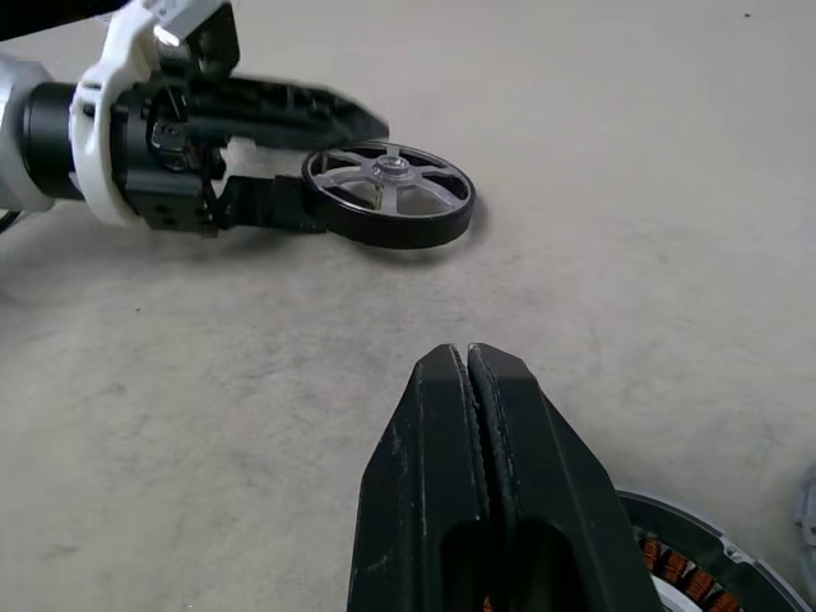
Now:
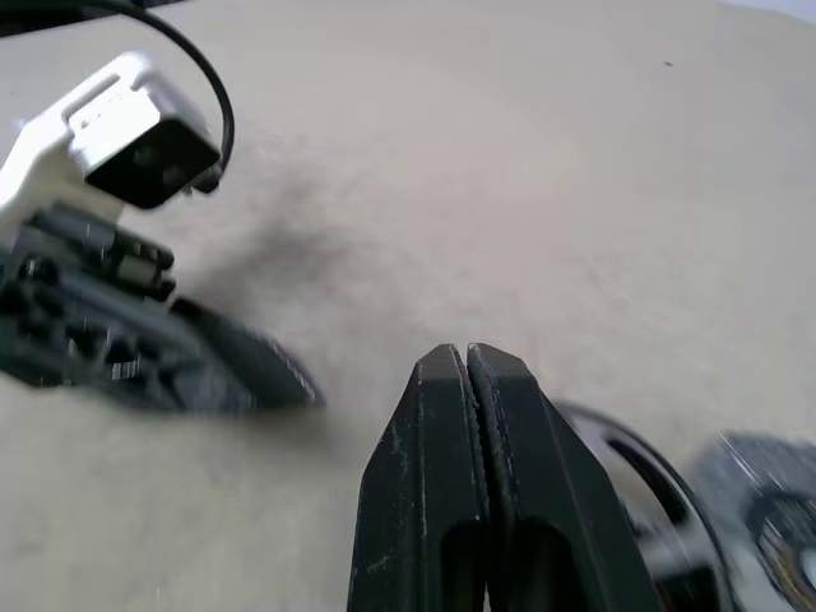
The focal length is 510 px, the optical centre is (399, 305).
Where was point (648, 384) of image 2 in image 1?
[729, 382]
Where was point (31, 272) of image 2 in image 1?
moved
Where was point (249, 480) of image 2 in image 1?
[284, 480]
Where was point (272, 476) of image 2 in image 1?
[308, 476]
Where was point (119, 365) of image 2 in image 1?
moved
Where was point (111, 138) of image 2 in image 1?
moved
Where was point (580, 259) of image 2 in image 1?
[647, 240]
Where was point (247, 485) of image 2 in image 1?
[282, 485]
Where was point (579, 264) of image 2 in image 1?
[646, 245]
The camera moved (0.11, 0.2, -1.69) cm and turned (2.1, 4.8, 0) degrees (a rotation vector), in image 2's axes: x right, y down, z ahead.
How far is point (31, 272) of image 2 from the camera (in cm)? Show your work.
In image 1: it moved, so can't triangulate
Depth by eye ≈ 15.6 cm
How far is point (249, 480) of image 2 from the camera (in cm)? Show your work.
In image 1: (284, 480)
Lens distortion: small
With the camera's turn undone = (284, 480) rotated by (-2.1, -4.8, 0) degrees = (236, 506)
Shift in y = 506 − 480 = 26 px
Pixels from centre = 506 − 305 = 201 px
Depth = (focal length × move down − pixels from centre × move ahead) / shift = (510 × 0.2 − 201 × (-1.69)) / 26 = (102 − (-339.69)) / 26 = 441.69 / 26 = 17.0 cm
